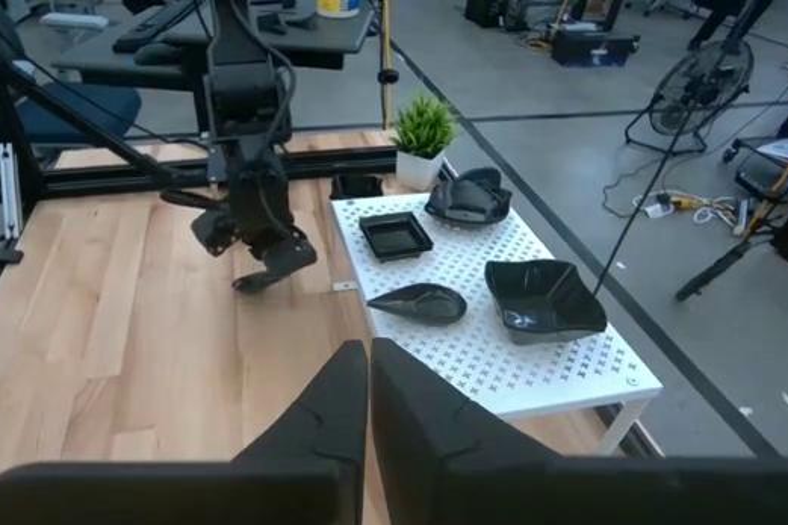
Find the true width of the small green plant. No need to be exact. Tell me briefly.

11 centimetres

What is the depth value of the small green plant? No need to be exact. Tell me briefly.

About 81 centimetres from the camera.

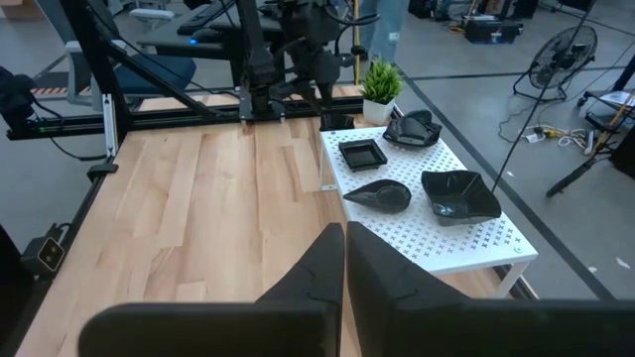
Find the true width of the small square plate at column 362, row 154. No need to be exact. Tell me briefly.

6 centimetres

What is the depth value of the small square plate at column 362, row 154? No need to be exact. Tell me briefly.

About 54 centimetres from the camera.

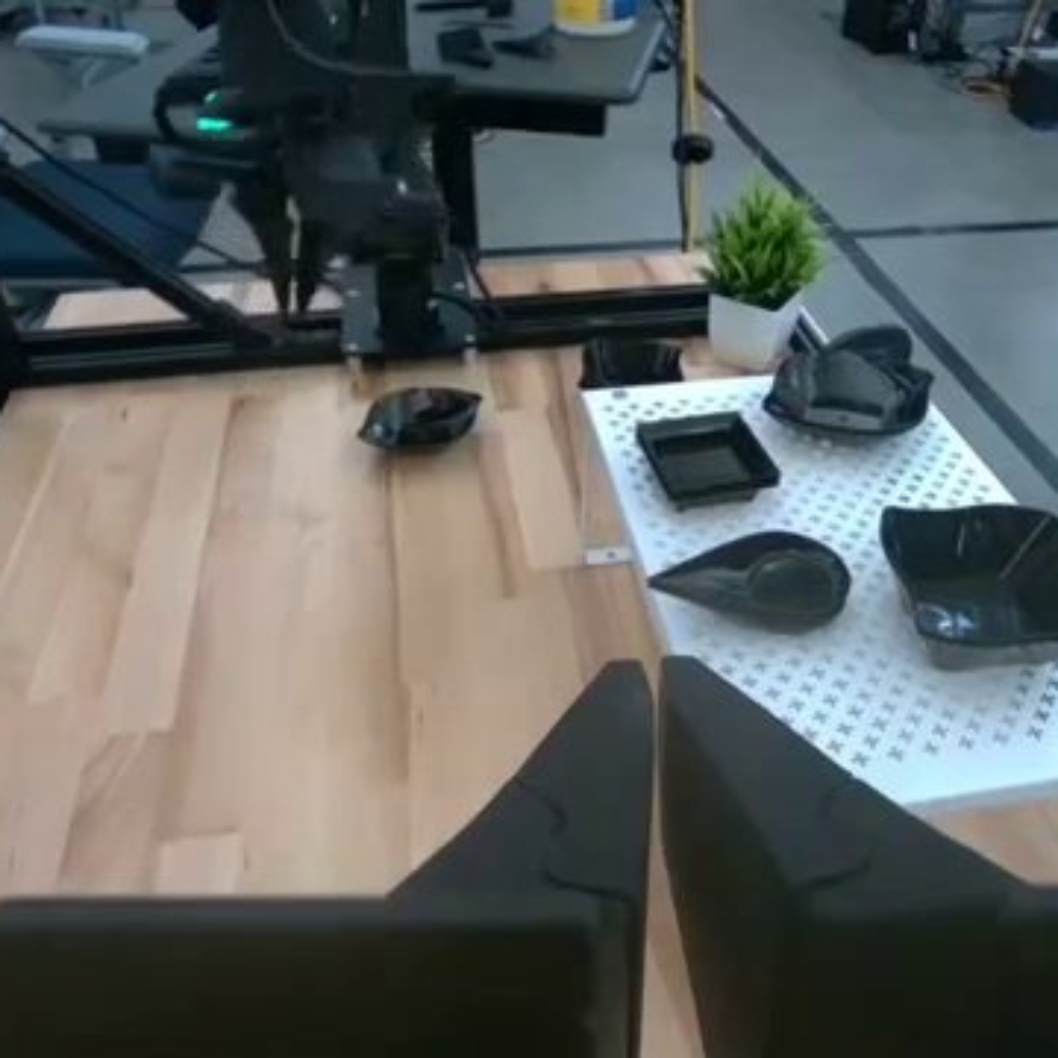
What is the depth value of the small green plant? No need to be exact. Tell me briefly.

About 81 centimetres from the camera.

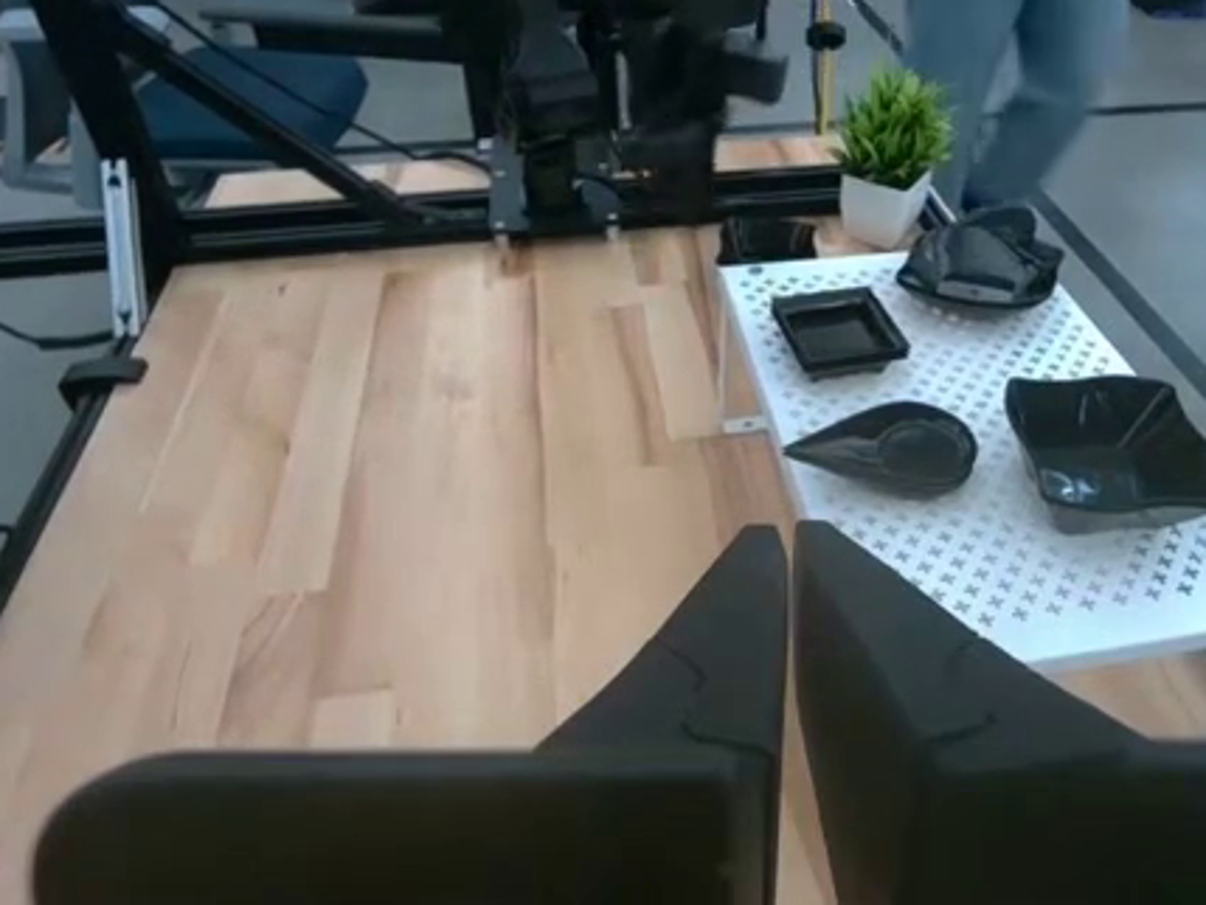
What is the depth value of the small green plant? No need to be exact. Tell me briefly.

About 81 centimetres from the camera.

